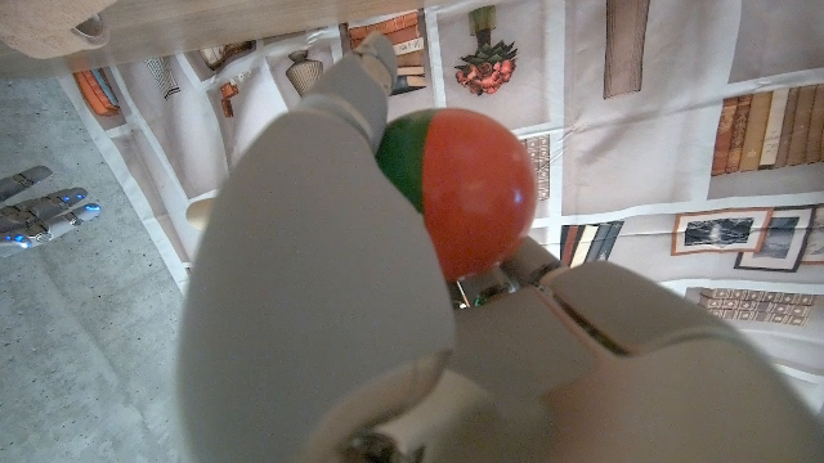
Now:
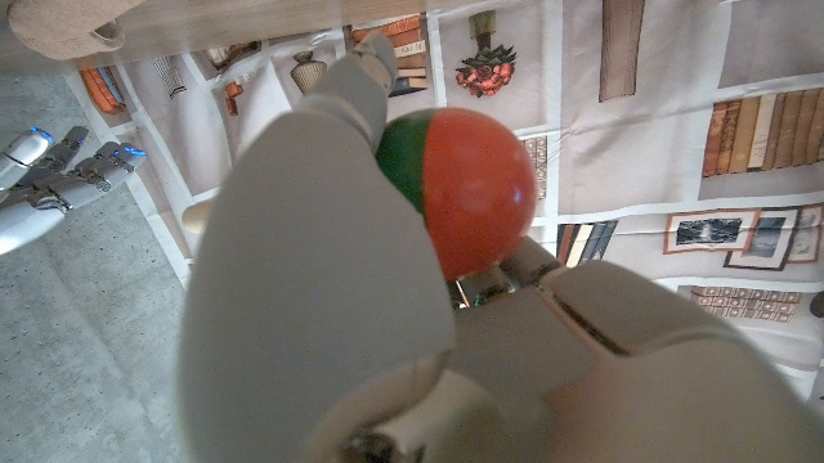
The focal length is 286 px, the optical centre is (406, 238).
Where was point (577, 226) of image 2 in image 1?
[581, 228]
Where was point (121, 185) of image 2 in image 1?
[117, 189]
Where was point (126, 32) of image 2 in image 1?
[113, 30]
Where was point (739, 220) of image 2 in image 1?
[750, 220]
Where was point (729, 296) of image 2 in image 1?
[740, 298]
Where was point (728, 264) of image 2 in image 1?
[738, 265]
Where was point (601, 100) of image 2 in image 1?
[606, 97]
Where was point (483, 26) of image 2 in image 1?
[483, 22]
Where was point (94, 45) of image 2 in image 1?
[77, 43]
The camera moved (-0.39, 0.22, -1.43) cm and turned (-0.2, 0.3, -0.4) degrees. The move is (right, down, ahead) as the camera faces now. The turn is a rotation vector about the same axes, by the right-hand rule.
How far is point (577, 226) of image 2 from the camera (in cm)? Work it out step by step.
Same point in image 1: (581, 228)
Lens distortion: small
With the camera's turn undone = (581, 228) rotated by (0.2, -0.3, 0.4) degrees = (579, 228)
Disparity in x = 579 - 577 = 2 px, too small to triangulate
Depth by eye: about 53.7 cm
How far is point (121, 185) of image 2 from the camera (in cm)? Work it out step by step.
Same point in image 1: (117, 189)
Lens distortion: small
With the camera's turn undone = (117, 189) rotated by (0.2, -0.3, 0.4) degrees = (114, 186)
Disparity in x = 114 - 121 = -7 px, too small to triangulate
Depth by eye: about 80.0 cm
